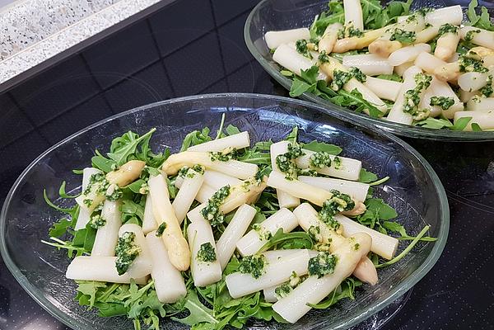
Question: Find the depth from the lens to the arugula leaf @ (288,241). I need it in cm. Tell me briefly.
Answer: Its depth is about 55.0 centimeters.

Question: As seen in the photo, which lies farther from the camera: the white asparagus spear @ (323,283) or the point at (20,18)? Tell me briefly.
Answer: The farther one is the point at (20,18).

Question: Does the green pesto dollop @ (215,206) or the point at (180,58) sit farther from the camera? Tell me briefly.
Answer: It's the point at (180,58).

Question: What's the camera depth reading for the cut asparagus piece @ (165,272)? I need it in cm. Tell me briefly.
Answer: 53.3 centimeters, roughly.

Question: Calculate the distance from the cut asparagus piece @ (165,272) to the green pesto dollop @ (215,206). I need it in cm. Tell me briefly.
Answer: My estimate is 6.0 centimeters.

